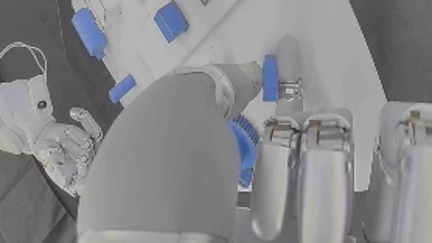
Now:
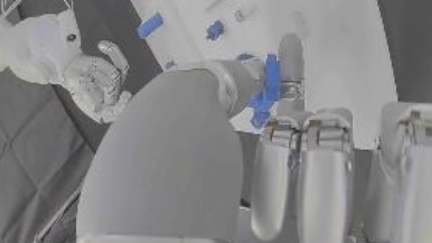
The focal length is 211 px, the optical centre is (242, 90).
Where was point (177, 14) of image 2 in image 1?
[149, 73]
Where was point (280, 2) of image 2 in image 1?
[253, 47]
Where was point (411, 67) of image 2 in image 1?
[402, 89]
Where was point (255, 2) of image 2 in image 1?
[227, 51]
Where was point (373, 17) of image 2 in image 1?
[356, 44]
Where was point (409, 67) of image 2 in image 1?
[400, 89]
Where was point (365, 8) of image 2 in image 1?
[347, 36]
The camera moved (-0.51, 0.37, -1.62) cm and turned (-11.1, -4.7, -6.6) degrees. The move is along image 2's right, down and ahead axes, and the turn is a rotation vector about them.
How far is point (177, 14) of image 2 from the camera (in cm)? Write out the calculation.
Match in image 1: (149, 73)
Lens distortion: too large to triangulate
Estimated depth ≈ 27.3 cm
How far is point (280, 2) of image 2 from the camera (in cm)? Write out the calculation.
Match in image 1: (253, 47)
Lens distortion: too large to triangulate
Estimated depth ≈ 16.2 cm
